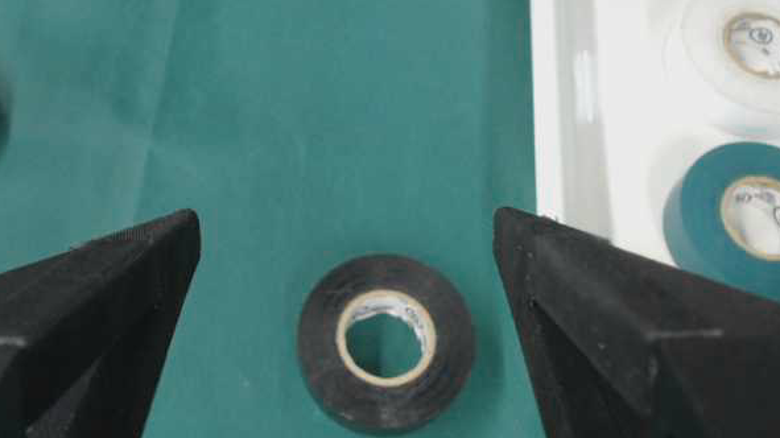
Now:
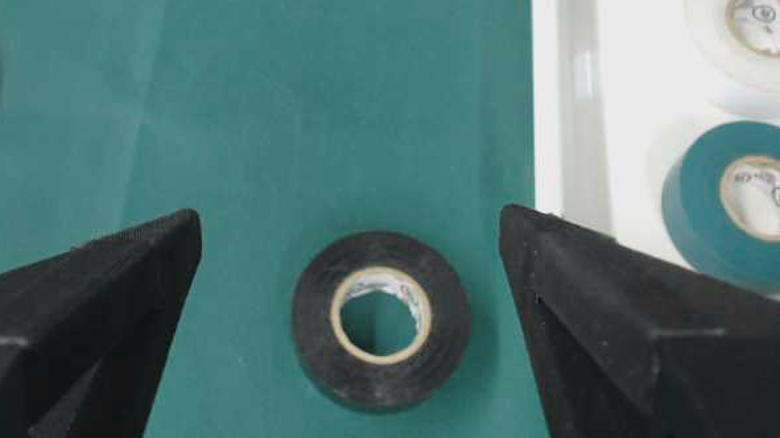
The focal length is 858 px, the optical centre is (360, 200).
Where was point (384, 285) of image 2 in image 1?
[389, 308]
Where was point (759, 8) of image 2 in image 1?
[756, 30]
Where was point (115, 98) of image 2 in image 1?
[123, 126]
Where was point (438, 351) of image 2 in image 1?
[443, 372]
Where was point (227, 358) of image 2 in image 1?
[234, 381]
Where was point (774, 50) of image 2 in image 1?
[771, 72]
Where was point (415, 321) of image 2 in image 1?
[420, 343]
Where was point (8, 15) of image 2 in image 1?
[19, 47]
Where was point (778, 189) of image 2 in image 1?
[778, 209]
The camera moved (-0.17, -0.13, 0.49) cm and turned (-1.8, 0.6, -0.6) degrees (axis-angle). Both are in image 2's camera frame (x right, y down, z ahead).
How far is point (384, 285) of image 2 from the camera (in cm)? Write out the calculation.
In image 1: (389, 308)
Lens distortion: small
Corrected for the turn = (389, 308) rotated by (1.8, -0.6, 0.6) degrees = (379, 281)
Shift in x = 379 - 384 = -5 px, too small to triangulate
Estimated depth ≈ 32.4 cm
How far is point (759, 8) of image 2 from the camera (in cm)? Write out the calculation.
In image 1: (756, 30)
Lens distortion: small
Corrected for the turn = (756, 30) rotated by (1.8, -0.6, 0.6) degrees = (750, 7)
Shift in x = 750 - 759 = -9 px, too small to triangulate
Estimated depth ≈ 38.1 cm
